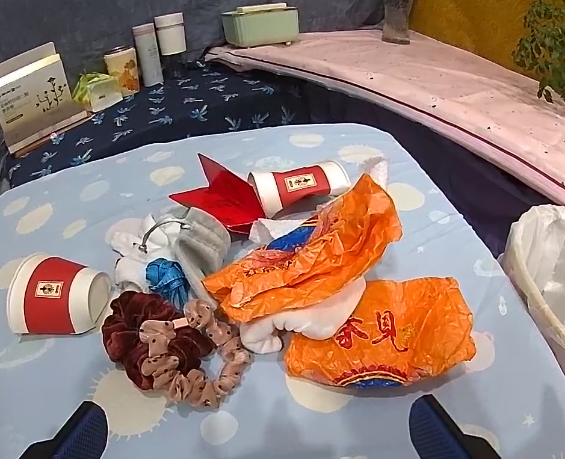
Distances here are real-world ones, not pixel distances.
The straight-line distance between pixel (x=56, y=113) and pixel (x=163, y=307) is 788 millimeters.
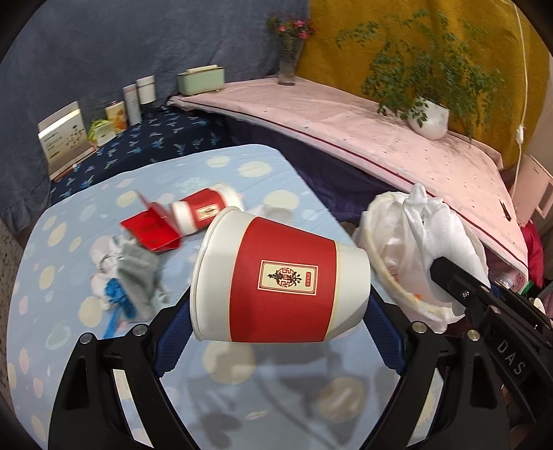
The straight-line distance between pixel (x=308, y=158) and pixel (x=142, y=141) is 576 millimeters.
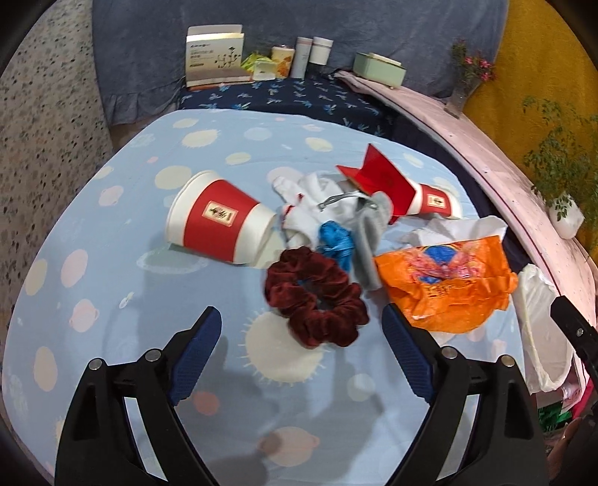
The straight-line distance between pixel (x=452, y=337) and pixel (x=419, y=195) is 167 millimeters.
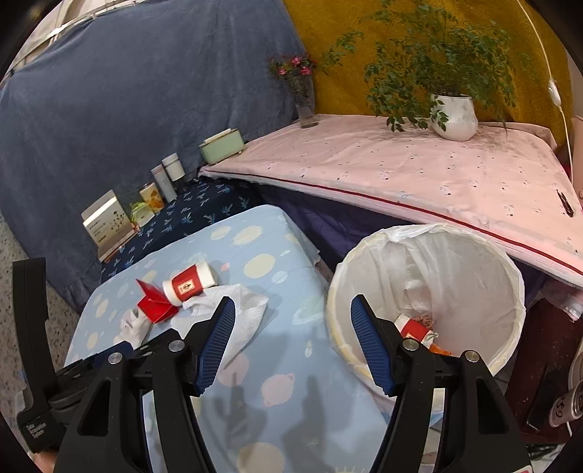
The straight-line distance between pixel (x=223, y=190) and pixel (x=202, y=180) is 311 millimeters.
